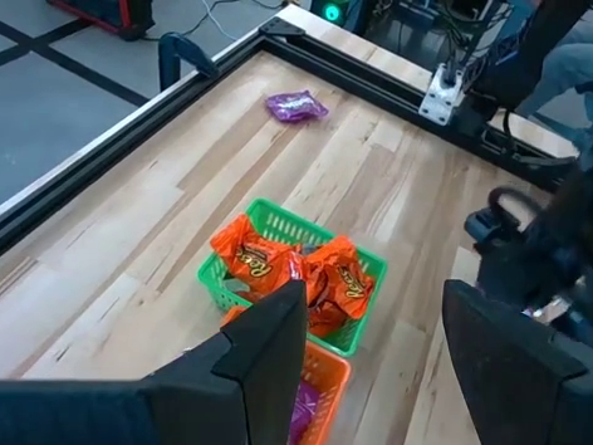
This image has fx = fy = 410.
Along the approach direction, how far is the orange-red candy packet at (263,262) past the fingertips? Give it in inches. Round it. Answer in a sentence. Only counting the approach direction, the orange-red candy packet at (263,262) is forward of the fingertip plane by 10 inches.
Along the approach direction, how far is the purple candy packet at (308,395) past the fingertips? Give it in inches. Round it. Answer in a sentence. Only counting the approach direction, the purple candy packet at (308,395) is forward of the fingertip plane by 7 inches.
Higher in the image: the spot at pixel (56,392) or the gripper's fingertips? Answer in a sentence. The gripper's fingertips are higher in the image.
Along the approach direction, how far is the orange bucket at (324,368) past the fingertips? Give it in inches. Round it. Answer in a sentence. Only counting the approach direction, the orange bucket at (324,368) is forward of the fingertip plane by 7 inches.
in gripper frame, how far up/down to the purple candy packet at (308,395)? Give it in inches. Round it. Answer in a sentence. The up/down offset of the purple candy packet at (308,395) from the tool axis, in the tool frame, is 8 inches down.
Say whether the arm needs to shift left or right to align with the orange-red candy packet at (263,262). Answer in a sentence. In this image, the orange-red candy packet at (263,262) sits on the gripper's left.
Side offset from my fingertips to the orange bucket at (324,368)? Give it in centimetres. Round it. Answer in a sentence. To line the gripper up with the orange bucket at (324,368), it needs to move 3 centimetres to the left.
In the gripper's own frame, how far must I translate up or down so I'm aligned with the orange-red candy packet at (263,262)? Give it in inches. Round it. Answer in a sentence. In gripper coordinates, the vertical correction needed to align with the orange-red candy packet at (263,262) is 4 inches down.
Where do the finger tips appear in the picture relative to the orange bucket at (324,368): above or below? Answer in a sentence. The finger tips appear above the orange bucket at (324,368) in the picture.
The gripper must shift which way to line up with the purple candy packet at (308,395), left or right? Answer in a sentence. Measured against the claw, the purple candy packet at (308,395) lies left.
